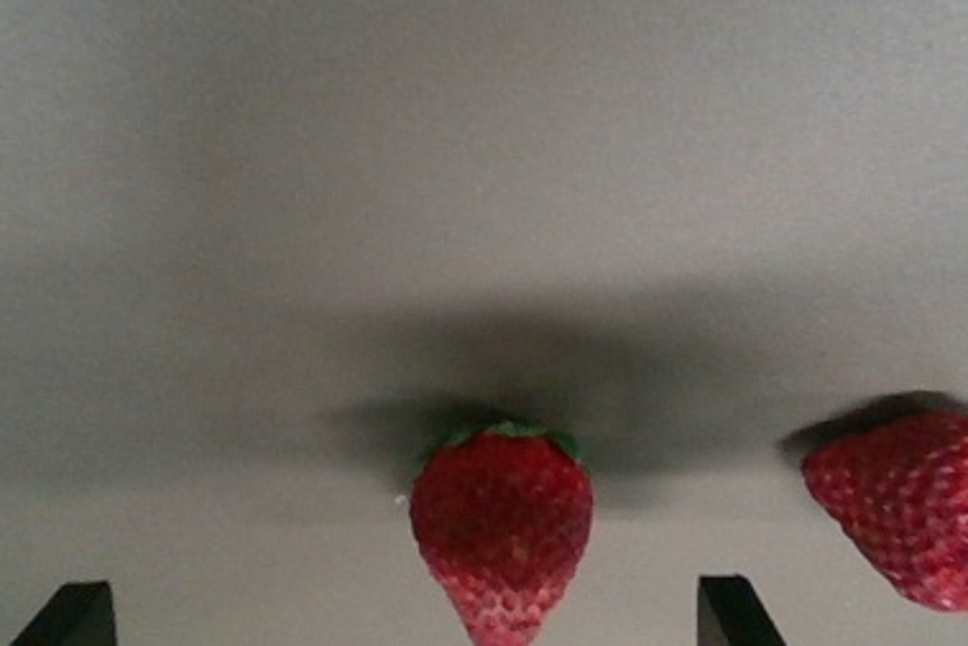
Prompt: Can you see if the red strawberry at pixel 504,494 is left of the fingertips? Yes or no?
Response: no

